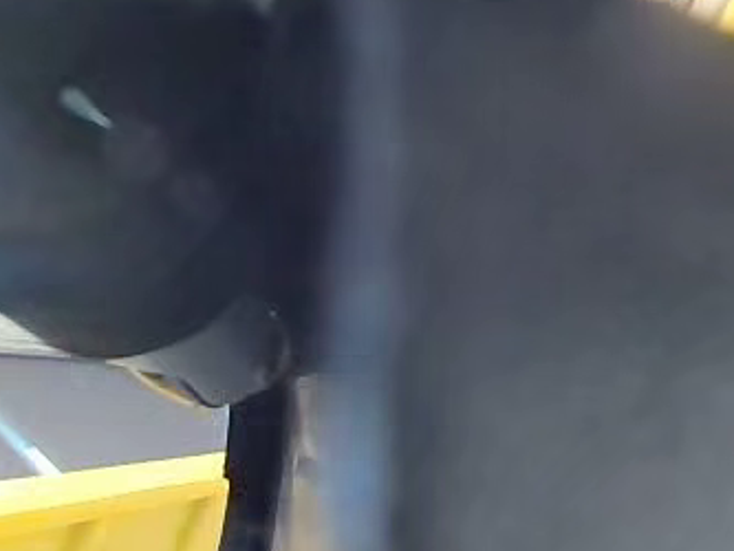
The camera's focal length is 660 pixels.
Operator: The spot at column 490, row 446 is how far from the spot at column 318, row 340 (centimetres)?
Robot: 2.2 cm
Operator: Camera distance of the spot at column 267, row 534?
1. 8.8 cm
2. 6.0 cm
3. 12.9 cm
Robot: 1. 8.8 cm
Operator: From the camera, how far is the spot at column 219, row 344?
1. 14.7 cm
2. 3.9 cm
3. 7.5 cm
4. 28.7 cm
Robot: 3. 7.5 cm
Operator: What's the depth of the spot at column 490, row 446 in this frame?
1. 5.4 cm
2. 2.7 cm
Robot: 1. 5.4 cm
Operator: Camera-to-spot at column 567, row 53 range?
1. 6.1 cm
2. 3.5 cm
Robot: 1. 6.1 cm
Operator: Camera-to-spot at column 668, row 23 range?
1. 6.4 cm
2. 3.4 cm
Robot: 1. 6.4 cm
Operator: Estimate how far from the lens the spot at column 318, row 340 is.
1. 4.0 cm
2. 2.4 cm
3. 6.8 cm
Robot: 3. 6.8 cm
